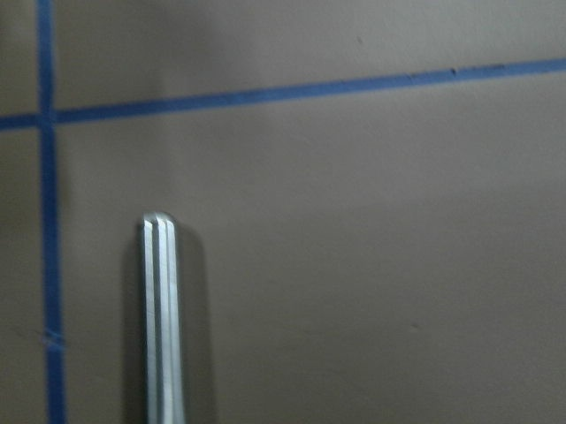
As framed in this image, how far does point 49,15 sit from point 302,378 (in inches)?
10.91

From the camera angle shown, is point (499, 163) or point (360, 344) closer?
point (360, 344)

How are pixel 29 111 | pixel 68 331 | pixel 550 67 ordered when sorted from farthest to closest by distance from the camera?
1. pixel 550 67
2. pixel 29 111
3. pixel 68 331

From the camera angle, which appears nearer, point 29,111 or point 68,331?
point 68,331

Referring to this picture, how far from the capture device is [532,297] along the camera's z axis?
0.251 metres

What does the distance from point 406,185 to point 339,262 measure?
65 millimetres

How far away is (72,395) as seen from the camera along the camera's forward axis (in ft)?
0.735

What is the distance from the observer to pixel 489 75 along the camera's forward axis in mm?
276

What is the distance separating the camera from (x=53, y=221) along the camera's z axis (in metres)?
0.241

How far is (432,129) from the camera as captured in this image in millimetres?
266

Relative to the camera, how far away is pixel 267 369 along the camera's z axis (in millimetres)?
233

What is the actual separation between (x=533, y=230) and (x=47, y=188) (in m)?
0.299

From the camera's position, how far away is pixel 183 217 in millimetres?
246

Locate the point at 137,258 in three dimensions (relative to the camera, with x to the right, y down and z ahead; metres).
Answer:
(-0.085, 0.026, 0.239)

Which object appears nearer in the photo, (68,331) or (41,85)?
(68,331)

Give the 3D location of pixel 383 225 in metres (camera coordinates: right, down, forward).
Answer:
(0.061, 0.007, 0.253)

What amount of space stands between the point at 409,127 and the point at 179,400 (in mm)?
210

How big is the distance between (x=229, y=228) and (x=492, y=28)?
8.92 inches

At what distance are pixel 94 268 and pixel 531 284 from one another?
10.31 inches

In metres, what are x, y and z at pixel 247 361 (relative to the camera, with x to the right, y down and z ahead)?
(-0.021, 0.084, 0.233)

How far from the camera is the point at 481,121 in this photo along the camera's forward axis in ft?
0.885

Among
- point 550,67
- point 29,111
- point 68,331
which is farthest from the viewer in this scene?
point 550,67

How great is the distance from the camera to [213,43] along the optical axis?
268 millimetres
